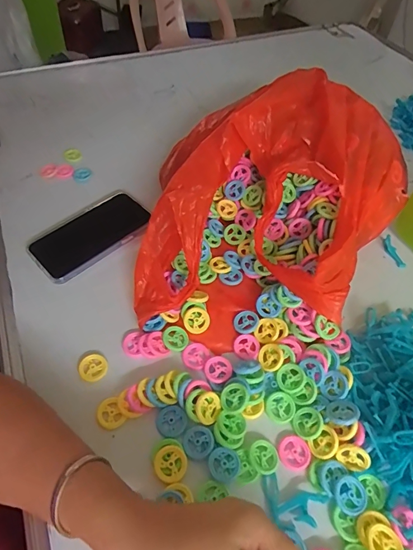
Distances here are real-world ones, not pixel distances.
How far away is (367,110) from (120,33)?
6.487 feet

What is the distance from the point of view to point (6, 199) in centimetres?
61.0

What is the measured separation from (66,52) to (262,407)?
141.7cm

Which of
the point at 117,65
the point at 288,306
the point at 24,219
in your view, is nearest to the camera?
the point at 288,306

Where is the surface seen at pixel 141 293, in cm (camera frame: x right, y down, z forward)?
(-7.5, 2.1, 42.3)

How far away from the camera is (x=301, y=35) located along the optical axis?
0.888 m

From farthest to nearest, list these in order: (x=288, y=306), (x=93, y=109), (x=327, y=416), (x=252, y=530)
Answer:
1. (x=93, y=109)
2. (x=288, y=306)
3. (x=327, y=416)
4. (x=252, y=530)

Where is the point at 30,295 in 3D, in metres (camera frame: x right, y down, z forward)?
(-0.231, 0.026, 0.480)

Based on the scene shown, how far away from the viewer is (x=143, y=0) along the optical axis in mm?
1399

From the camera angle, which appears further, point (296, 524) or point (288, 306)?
point (288, 306)

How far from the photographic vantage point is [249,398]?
1.199ft

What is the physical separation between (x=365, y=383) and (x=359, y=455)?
2.86 inches

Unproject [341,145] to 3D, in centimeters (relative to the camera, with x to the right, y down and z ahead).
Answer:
(17.1, -16.5, 46.3)

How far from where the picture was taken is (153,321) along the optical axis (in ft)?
1.378

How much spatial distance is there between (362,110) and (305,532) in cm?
48.9

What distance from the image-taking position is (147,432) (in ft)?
1.196

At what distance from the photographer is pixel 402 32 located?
1.575 meters

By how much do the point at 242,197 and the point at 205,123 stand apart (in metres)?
0.121

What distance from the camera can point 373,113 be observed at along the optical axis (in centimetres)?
49.6

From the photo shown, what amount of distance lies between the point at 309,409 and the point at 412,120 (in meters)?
0.603

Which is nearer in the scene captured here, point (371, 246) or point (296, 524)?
point (296, 524)

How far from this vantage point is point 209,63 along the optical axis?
0.897 m

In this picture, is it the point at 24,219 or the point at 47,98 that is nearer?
the point at 24,219
